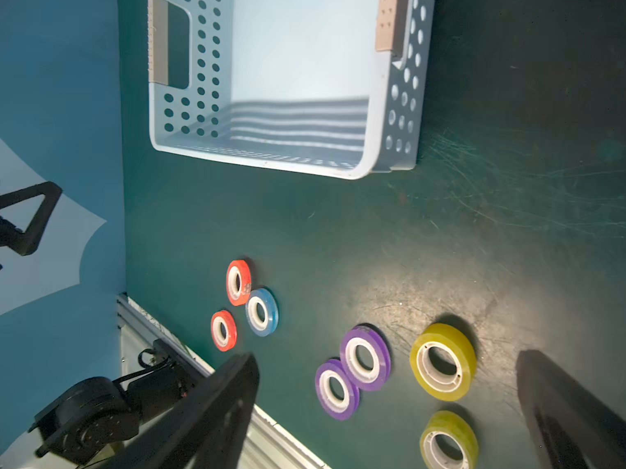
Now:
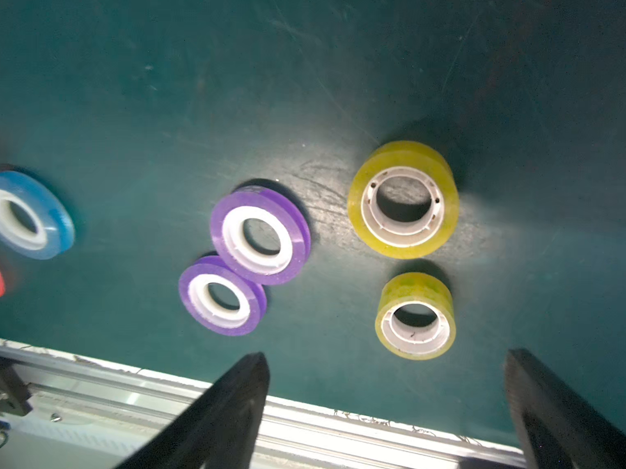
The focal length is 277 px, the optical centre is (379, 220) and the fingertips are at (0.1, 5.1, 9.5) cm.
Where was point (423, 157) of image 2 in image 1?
[450, 341]
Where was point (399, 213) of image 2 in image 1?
[442, 366]
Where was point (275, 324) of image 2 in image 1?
[362, 418]
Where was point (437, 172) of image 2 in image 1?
[458, 352]
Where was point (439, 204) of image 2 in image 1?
[460, 370]
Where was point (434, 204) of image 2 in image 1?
[458, 369]
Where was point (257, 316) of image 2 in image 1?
[352, 409]
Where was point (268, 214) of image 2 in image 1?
[370, 346]
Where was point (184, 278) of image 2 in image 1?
[319, 369]
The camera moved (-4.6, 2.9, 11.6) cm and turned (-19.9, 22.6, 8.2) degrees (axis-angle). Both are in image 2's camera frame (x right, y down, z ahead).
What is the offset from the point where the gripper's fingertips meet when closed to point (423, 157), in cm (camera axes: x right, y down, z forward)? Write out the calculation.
In image 1: (450, 341)
Lens distortion: small
Without the rotation = (450, 341) rotated by (19.9, -22.6, -8.2) degrees = (345, 233)
Parallax in x = 345 - 423 = -78 px
Pixels from centre = 345 - 379 = -34 px
Depth = (focal length * move right - pixels from centre * move ahead) / parallax = (277 * (-4.6) - (-34) * 11.6) / (-78) = (-1274.2 - (-394.4)) / (-78) = -879.8 / (-78) = 11.3 cm
Right of the camera: about 1.8 cm
Down from the camera: about -2.4 cm
From the fingertips = (right, down, depth) - fingertips = (1.8, -2.4, 11.3) - (0.1, 5.1, 9.5) = (1.7, -7.5, 1.8) cm
Between the fingers? no
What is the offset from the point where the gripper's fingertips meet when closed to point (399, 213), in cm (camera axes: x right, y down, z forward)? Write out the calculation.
In image 1: (442, 366)
Lens distortion: small
Without the rotation = (442, 366) rotated by (19.9, -22.6, -8.2) degrees = (341, 255)
Parallax in x = 341 - 399 = -58 px
Pixels from centre = 341 - 379 = -38 px
Depth = (focal length * move right - pixels from centre * move ahead) / parallax = (277 * (-4.6) - (-38) * 11.6) / (-58) = (-1274.2 - (-440.8)) / (-58) = -833.4 / (-58) = 14.4 cm
Right of the camera = (x - centre x) * depth / focal length = (399 - 379) * 14.4 / 277 = 1.0 cm
Down from the camera = (y - centre y) * depth / focal length = (213 - 220) * 14.4 / 277 = -0.4 cm
From the fingertips = (right, down, depth) - fingertips = (1.0, -0.4, 14.4) - (0.1, 5.1, 9.5) = (0.9, -5.5, 4.9) cm
Between the fingers? no
